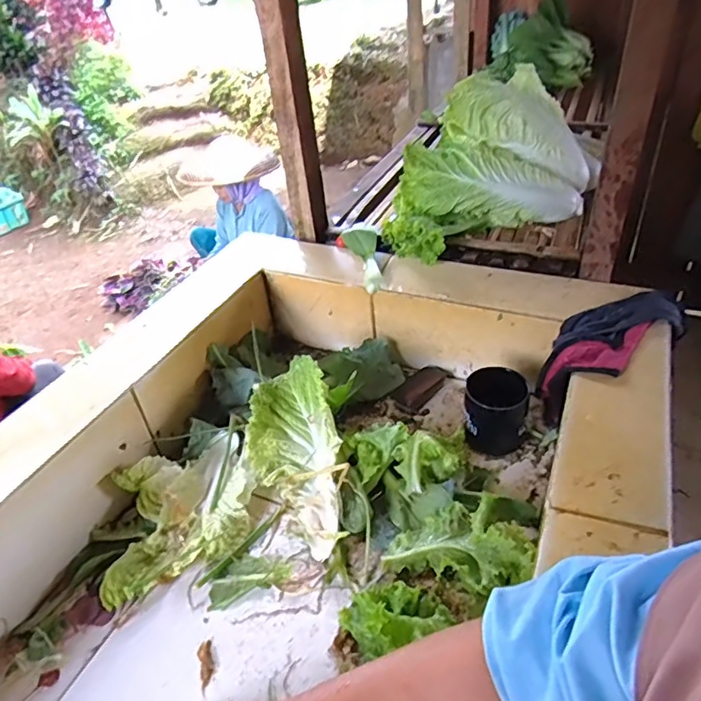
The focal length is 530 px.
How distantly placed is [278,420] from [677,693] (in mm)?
568

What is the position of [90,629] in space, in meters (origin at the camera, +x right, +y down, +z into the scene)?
(-0.278, 0.299, 0.572)

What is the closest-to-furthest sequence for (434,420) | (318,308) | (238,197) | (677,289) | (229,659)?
1. (229,659)
2. (434,420)
3. (318,308)
4. (677,289)
5. (238,197)

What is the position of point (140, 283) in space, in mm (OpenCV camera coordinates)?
(-984, -311, 2500)

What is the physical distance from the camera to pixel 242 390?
787 mm

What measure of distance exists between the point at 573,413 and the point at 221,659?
1.436 feet

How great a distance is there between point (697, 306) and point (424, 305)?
1611 mm

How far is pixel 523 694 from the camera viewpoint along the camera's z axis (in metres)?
0.310

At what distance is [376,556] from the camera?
0.603 metres

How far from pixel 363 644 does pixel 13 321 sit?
2554 mm

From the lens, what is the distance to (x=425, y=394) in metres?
0.776

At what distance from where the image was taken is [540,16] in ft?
4.495

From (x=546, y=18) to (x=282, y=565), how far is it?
1446 millimetres

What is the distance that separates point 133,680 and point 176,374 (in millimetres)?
360

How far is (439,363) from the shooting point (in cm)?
82.2

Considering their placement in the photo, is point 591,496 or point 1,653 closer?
point 591,496

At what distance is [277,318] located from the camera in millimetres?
914

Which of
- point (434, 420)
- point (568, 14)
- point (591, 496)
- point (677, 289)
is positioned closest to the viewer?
point (591, 496)

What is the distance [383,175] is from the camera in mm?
1038

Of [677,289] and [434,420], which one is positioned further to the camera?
[677,289]

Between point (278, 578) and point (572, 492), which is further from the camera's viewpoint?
point (278, 578)

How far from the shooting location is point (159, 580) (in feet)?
1.975

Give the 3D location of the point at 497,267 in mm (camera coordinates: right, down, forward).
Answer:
(217, -123, 789)
